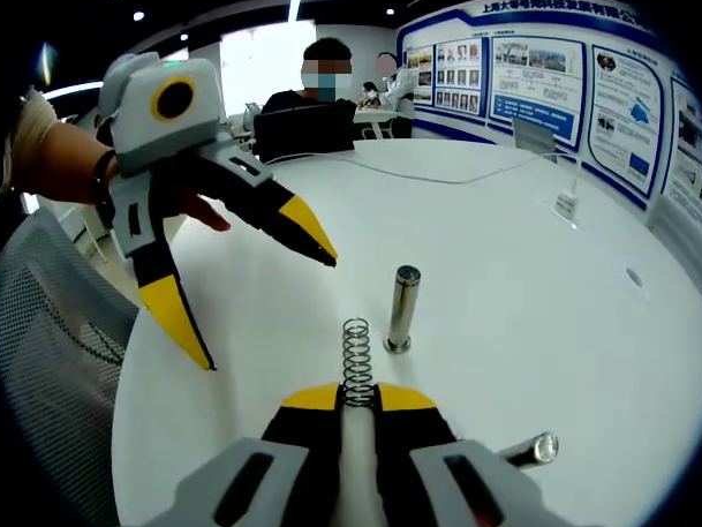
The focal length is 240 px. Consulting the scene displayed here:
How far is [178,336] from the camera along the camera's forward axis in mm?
82

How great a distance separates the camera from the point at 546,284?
0.561 feet

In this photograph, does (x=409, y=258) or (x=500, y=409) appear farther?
(x=409, y=258)

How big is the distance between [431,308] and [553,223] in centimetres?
27.7

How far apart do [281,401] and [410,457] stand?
3.46 inches

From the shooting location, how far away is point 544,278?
0.18 m

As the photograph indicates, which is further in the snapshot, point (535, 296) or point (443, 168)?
point (443, 168)

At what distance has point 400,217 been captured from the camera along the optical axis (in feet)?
0.87

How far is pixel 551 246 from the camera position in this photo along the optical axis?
218mm

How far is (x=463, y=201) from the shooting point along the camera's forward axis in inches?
11.89

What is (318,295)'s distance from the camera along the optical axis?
0.18m

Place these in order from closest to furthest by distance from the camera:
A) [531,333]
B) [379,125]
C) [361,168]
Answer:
[531,333] < [361,168] < [379,125]

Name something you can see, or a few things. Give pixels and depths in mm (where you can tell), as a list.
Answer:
- pin (401,308): 114 mm
- spring (355,359): 135 mm
- mesh chair (44,366)

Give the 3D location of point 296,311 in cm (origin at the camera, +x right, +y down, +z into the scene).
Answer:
(-3.8, 3.4, 16.6)

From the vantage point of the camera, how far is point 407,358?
13.4cm

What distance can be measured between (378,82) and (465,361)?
14.816 ft

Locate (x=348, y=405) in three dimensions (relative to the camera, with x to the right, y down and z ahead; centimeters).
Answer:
(-0.2, 7.6, 11.4)

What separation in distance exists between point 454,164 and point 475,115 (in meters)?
2.63
